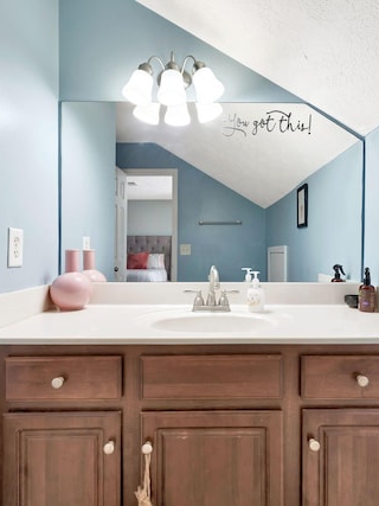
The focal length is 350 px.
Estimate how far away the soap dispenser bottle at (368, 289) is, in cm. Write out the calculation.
Edges: (367, 267), (367, 312)
Actual span ≈ 16.9 cm
Apparent span = 312 − 267 = 45 px
Distance = focal length × actual span / apparent span = 350 × 16.9 / 45 = 131.4 cm
